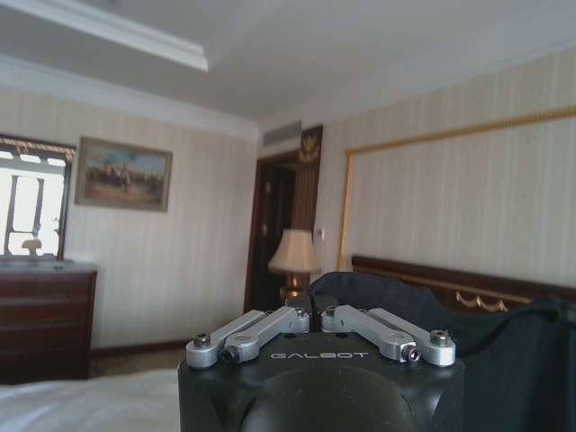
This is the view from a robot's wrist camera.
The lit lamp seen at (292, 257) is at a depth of 268.3 centimeters.
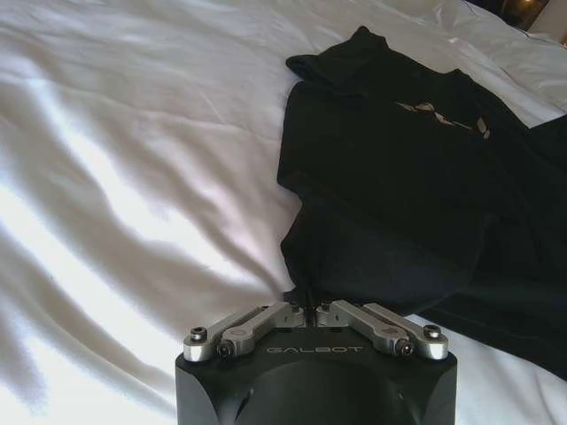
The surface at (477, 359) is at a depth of 22.1 centimeters.
